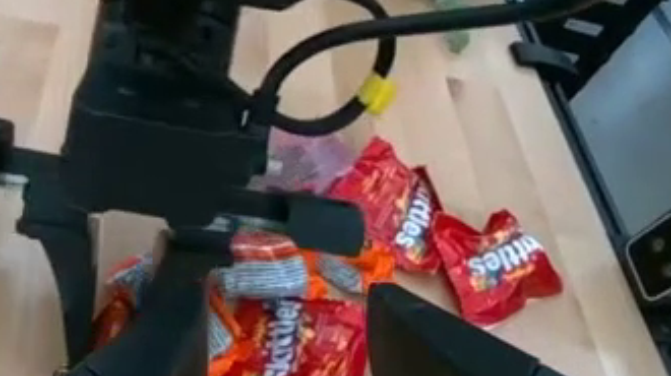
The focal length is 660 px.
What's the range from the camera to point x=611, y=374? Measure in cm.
38.7
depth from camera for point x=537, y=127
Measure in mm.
520
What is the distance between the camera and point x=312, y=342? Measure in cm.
31.2
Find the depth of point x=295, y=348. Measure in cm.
30.5
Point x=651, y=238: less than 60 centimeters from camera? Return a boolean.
true
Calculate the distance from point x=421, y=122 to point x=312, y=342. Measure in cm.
21.3
